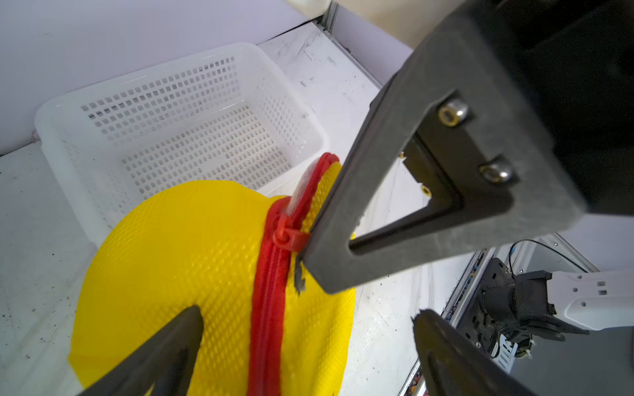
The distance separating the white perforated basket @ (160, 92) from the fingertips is 44.1 cm.
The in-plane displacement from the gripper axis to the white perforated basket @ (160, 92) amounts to 25.8 cm to the left and 6.3 cm up.
